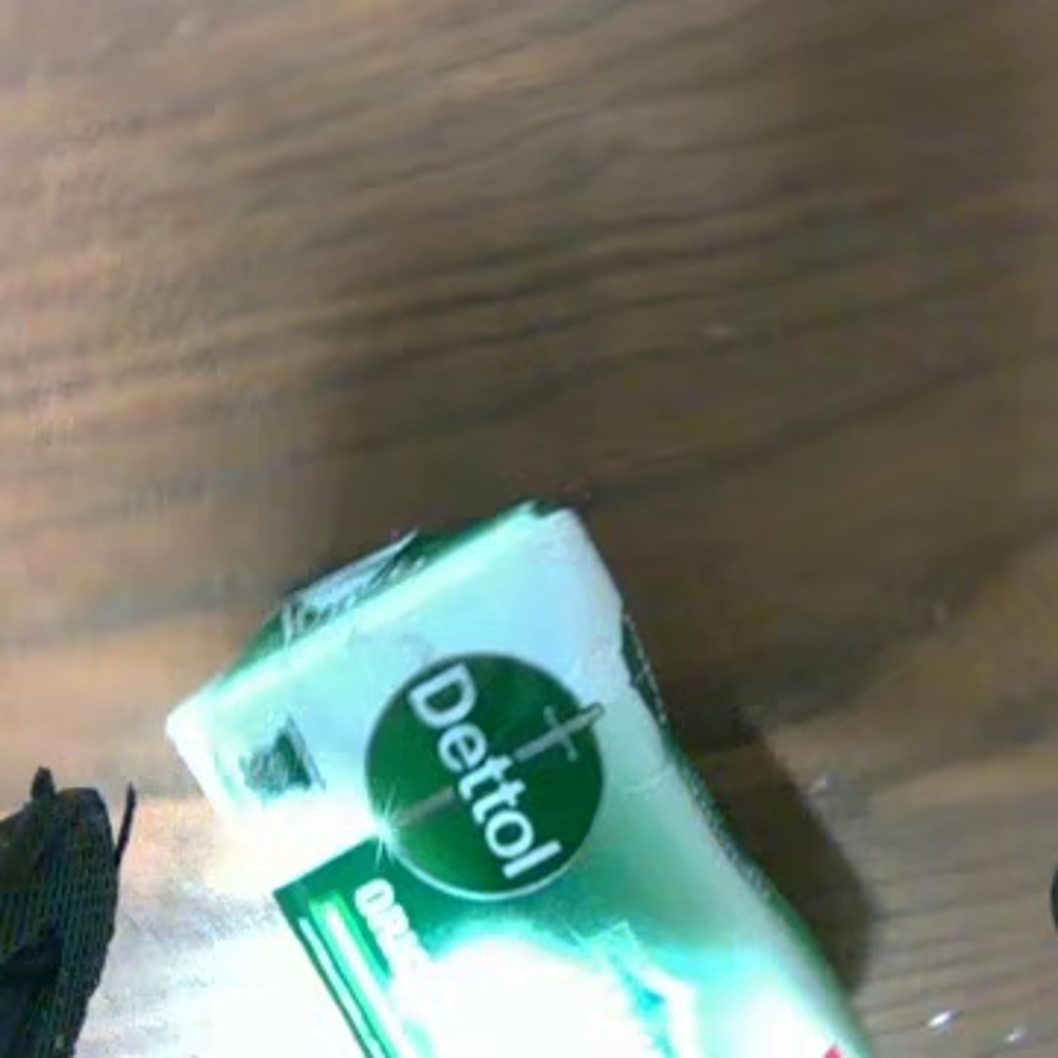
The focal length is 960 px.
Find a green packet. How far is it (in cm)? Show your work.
Position in the image: (536, 912)
Endpoints: (318, 971), (688, 764)
Size in pixels = sqrt((688 - 318)^2 + (971 - 764)^2) = 424 px
True size ≈ 5.0 cm
Distance from the camera = focal length * true size / size in pixels = 960 * 5.0 / 424 = 11.3 cm
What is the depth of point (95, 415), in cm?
14.4
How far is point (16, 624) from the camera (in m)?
0.143
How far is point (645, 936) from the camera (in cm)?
11.0
